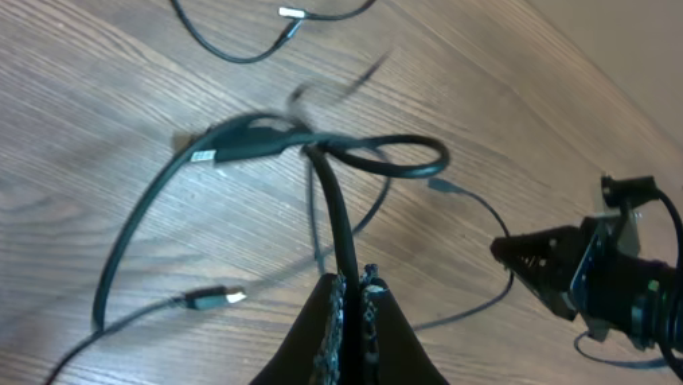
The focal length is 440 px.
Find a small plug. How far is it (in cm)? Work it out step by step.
Position in the image: (206, 298)
Opposite edges: (184, 302), (244, 292)
Apparent size = √((244 - 184)² + (302 - 292)²) = 61 px
Physical size ≈ 5.7 cm
Depth = focal length · physical size / apparent size = 440 · 5.7 / 61 = 41.1 cm
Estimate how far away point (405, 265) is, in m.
0.55
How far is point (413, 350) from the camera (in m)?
0.06
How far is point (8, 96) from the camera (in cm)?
36.5
